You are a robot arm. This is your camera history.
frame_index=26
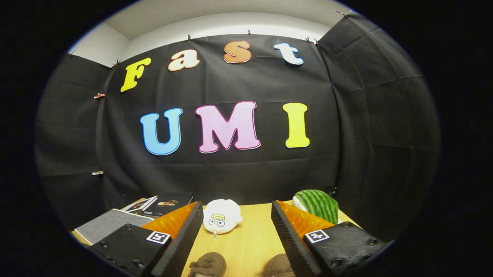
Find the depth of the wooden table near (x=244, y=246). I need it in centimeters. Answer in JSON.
{"estimate_cm": 30.8}
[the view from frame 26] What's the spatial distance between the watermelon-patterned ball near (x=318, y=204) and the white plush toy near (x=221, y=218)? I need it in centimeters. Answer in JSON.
{"estimate_cm": 32.2}
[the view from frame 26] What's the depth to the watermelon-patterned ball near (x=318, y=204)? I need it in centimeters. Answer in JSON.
{"estimate_cm": 35.3}
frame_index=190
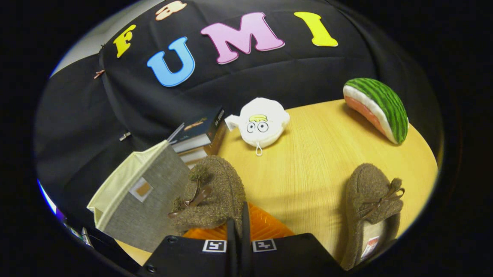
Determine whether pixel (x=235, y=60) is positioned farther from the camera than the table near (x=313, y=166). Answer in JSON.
{"estimate": true}
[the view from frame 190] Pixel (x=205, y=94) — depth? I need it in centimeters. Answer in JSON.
{"estimate_cm": 70.2}
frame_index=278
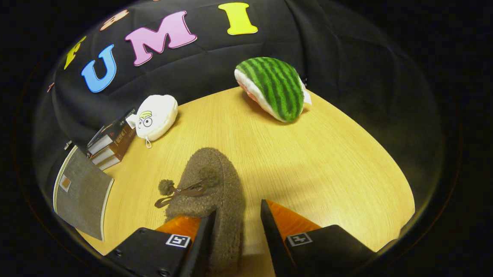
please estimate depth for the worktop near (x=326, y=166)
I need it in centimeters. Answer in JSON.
{"estimate_cm": 19.8}
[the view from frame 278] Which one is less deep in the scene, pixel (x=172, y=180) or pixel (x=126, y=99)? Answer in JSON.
{"estimate": "pixel (x=172, y=180)"}
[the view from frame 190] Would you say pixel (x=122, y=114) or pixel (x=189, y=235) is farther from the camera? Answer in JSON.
{"estimate": "pixel (x=122, y=114)"}
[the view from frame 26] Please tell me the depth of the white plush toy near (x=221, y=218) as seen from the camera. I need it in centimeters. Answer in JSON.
{"estimate_cm": 39.9}
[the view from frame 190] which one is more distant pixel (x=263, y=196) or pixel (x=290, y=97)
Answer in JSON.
{"estimate": "pixel (x=290, y=97)"}
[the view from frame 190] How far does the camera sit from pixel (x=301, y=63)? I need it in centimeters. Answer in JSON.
{"estimate_cm": 55.9}
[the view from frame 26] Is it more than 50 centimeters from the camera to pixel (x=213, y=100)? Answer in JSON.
{"estimate": true}
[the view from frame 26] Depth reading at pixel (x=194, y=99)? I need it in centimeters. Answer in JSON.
{"estimate_cm": 76.1}
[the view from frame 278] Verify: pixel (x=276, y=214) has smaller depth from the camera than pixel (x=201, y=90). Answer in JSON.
{"estimate": true}
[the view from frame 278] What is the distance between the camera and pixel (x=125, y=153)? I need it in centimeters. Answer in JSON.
{"estimate_cm": 36.6}
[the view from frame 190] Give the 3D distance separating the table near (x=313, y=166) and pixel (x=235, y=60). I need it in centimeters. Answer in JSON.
{"estimate_cm": 62.9}
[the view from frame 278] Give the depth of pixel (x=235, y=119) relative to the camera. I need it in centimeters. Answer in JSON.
{"estimate_cm": 35.6}
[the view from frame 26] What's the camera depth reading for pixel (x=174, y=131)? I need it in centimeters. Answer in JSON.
{"estimate_cm": 74.6}
